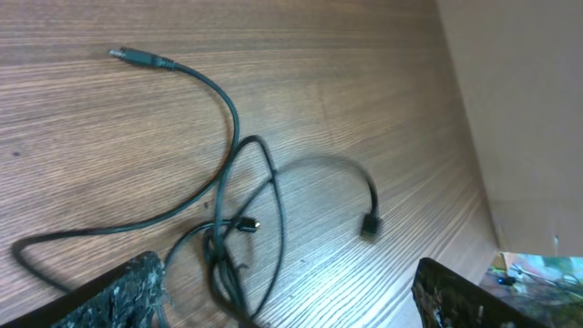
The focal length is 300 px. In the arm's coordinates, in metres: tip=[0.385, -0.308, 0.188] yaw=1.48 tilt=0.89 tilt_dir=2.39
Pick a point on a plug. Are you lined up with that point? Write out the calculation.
Plug: pixel (371, 221)
Spot straight below the gripper: (149, 241)
Gap right in the picture: about 0.300 m
Gap up in the picture: about 0.020 m
Picture right, in the arm's axes = (cos(yaw), sin(yaw)) = (cos(1.48), sin(1.48)) = (0.091, 0.996)
Picture up, in the arm's axes = (-sin(yaw), cos(yaw)) = (-0.996, 0.091)
Move = gap right * picture right + gap up * picture up = 0.300 * (0.091, 0.996) + 0.020 * (-0.996, 0.091) = (0.007, 0.301) m
Goal = tip + move = (0.385, -0.308) + (0.007, 0.301) = (0.392, -0.007) m
Distance to move = sqrt(0.007^2 + 0.301^2) = 0.301 m
Lined up (within 0.02 m)? 0.301 >= 0.02, so no
